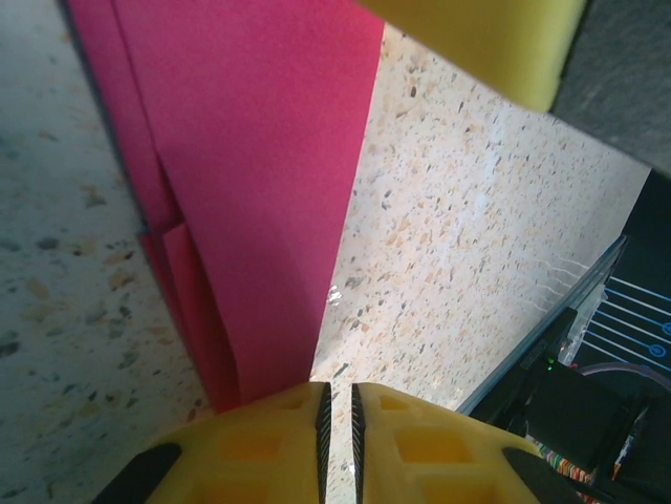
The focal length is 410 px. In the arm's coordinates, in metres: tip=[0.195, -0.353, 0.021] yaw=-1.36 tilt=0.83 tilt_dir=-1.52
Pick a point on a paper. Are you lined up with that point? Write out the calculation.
Paper: at (236, 99)
Spot straight below the gripper: (306, 373)
Error right in the image ≈ -0.010 m
Error up in the image ≈ 0.067 m
Image right, in the arm's axes = (cos(yaw), sin(yaw)) = (cos(-1.36), sin(-1.36)) = (0.209, -0.978)
Image up, in the arm's axes = (-sin(yaw), cos(yaw)) = (0.978, 0.209)
Move = error right * image right + error up * image up = -0.010 * (0.209, -0.978) + 0.067 * (0.978, 0.209) = (0.063, 0.024) m
Goal = tip + move = (0.195, -0.353) + (0.063, 0.024) = (0.258, -0.329) m
Distance to move = sqrt(0.063^2 + 0.024^2) = 0.067 m
Lined up (within 0.02 m)? 0.067 >= 0.02, so no
